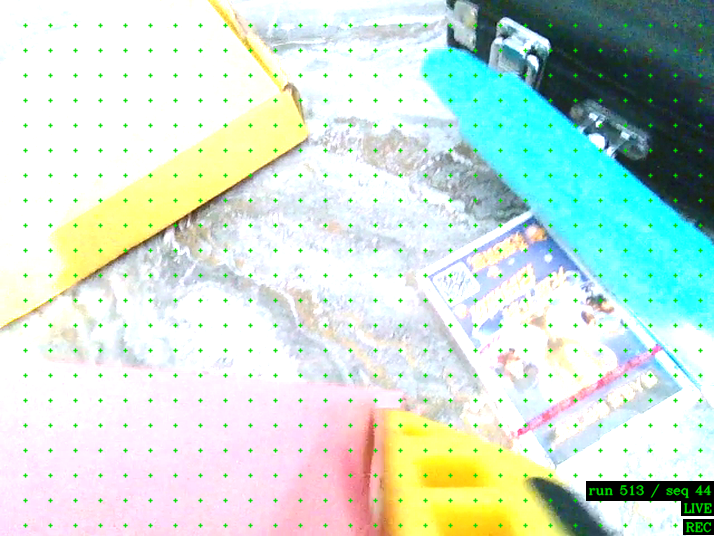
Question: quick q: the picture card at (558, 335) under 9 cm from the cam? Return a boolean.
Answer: False

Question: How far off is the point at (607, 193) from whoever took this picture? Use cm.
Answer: I'd say 15.2 cm.

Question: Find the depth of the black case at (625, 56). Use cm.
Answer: The depth is 15.4 cm.

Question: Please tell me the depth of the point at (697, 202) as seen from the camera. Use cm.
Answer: The depth is 17.3 cm.

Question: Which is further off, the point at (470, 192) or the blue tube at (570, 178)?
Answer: The point at (470, 192) is the more distant one.

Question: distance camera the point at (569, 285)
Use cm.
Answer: The depth is 16.7 cm.

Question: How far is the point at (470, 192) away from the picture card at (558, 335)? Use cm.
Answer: Best guess: 8.2 cm.

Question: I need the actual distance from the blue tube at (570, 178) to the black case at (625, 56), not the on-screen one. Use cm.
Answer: My estimate is 4.7 cm.

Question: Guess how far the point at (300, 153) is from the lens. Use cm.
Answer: The depth is 23.7 cm.

